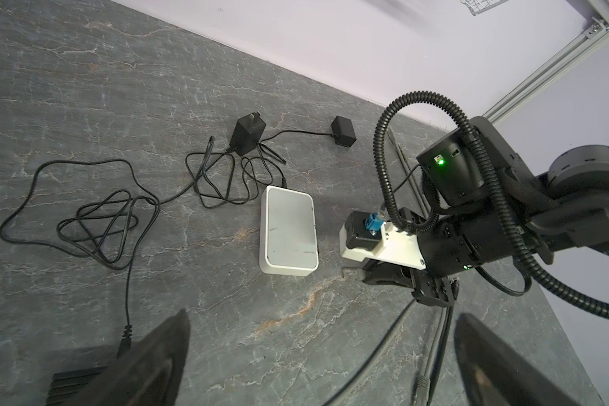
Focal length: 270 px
Query: What sign is the loose connector's horizontal offset from centre if leftward counts as positive, negative or positive?
Result: Negative
Query: If each half of the frame held a separate inventory, which half's inventory, left or right, would contain the loose connector?
Result: Right
